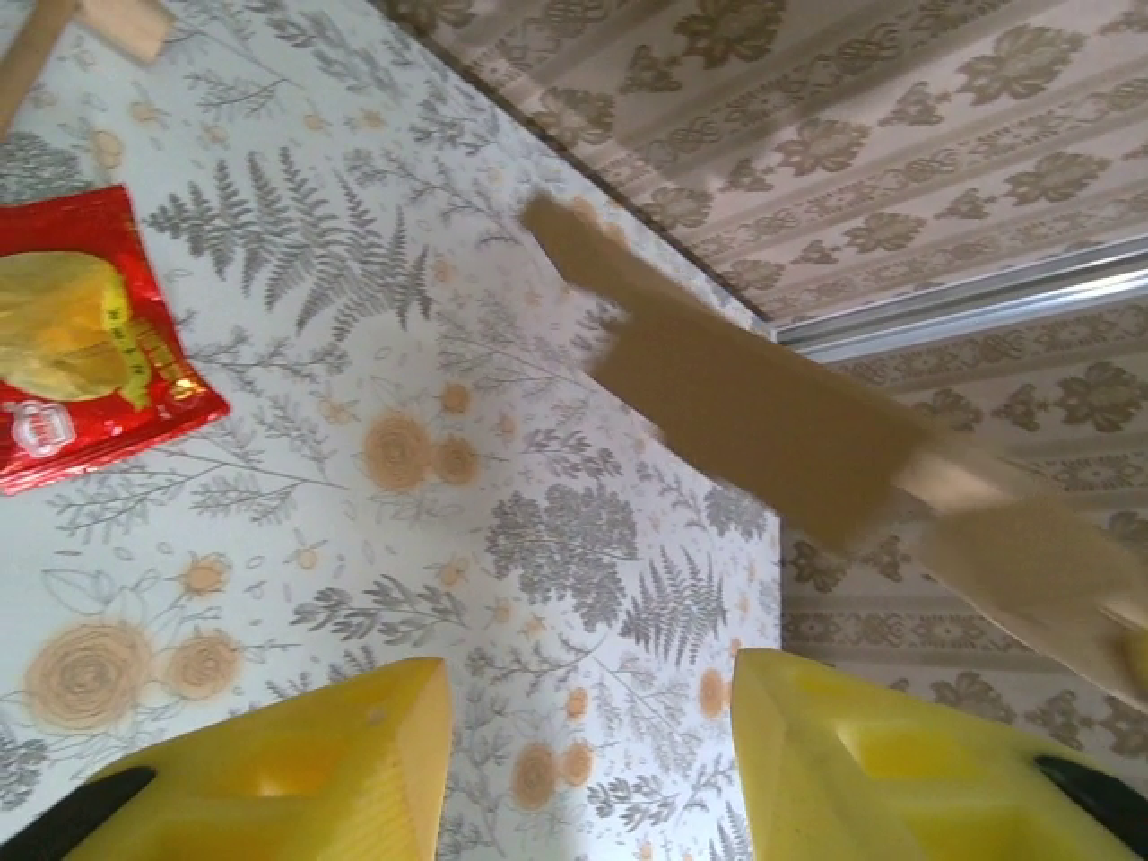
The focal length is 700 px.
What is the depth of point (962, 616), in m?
0.655
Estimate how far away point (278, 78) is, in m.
0.370
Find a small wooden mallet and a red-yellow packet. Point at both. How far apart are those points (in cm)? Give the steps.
Small wooden mallet: at (146, 36), depth ≈ 30.1 cm
Red-yellow packet: at (101, 386), depth ≈ 27.3 cm
Gap in the image plane ≈ 15.4 cm
Depth gap = 30.1 - 27.3 = 2.8 cm
Distance = sqrt(gap in the image plane^2 + depth gap^2) = sqrt(15.4^2 + 2.8^2) = 15.7 cm
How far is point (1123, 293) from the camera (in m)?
0.638
